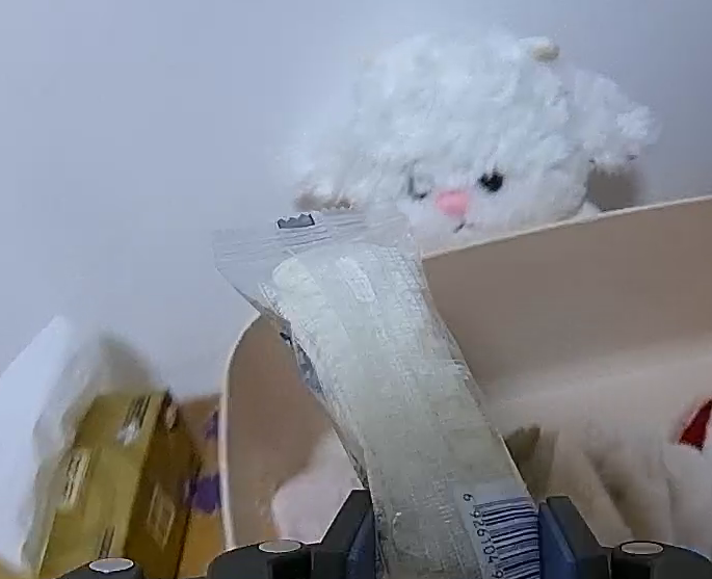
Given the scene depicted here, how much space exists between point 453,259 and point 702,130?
253 mm

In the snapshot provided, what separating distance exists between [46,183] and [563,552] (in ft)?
1.225

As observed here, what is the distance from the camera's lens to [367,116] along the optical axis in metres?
0.354

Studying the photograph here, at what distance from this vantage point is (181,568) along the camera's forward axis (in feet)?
1.362

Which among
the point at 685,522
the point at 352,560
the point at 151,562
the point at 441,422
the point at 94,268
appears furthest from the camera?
the point at 94,268

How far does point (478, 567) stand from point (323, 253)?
8.1 centimetres

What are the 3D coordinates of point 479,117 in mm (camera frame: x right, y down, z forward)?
(53, -76, 335)

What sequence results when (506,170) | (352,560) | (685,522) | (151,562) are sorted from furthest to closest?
(151,562) → (506,170) → (685,522) → (352,560)

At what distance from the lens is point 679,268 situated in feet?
1.155

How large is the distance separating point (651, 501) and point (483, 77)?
193 millimetres

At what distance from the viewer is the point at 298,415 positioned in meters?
0.363

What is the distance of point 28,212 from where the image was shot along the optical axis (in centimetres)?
41.7

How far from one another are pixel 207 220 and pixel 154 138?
6.0cm

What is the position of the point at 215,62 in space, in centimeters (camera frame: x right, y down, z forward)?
(-7.5, -11.8, 39.0)

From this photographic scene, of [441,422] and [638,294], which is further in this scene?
[638,294]

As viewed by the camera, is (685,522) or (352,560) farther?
(685,522)

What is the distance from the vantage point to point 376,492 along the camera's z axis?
150 mm

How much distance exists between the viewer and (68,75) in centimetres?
37.6

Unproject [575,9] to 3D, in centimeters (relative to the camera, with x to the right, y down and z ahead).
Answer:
(12.0, -15.9, 40.6)

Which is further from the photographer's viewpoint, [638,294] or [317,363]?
[638,294]

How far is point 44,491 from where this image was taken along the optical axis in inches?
14.37

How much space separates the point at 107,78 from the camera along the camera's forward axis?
15.04 inches

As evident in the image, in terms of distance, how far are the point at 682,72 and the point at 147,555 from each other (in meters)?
0.420
